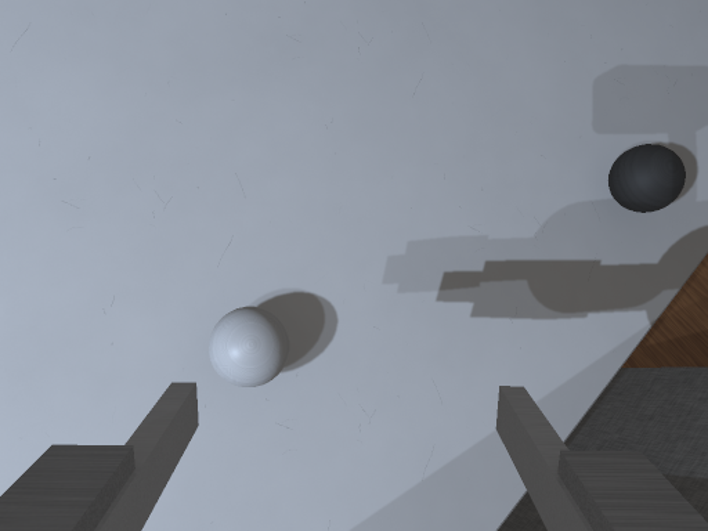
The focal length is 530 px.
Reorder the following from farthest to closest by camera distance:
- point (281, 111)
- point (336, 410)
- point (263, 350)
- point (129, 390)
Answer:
1. point (281, 111)
2. point (336, 410)
3. point (129, 390)
4. point (263, 350)

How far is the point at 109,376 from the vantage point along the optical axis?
265 mm

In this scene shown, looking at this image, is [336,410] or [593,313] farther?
[593,313]

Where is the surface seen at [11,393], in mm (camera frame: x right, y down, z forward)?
(-165, 62, 254)

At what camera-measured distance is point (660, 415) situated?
0.822 meters

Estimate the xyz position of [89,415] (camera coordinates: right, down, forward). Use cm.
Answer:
(-13.0, 7.4, 26.0)

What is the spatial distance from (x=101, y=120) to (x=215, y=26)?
0.087 m

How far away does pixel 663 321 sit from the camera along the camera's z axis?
129.7 cm

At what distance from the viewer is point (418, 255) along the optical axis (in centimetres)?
31.3

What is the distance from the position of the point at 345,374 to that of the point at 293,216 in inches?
3.67

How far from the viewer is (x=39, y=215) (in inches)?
10.73

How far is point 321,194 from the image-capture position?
308 millimetres

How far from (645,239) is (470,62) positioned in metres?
0.165

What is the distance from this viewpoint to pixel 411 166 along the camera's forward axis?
0.324 metres

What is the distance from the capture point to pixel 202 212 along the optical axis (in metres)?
0.291

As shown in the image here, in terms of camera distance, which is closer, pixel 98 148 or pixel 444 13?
pixel 98 148

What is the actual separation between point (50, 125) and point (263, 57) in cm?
12.4
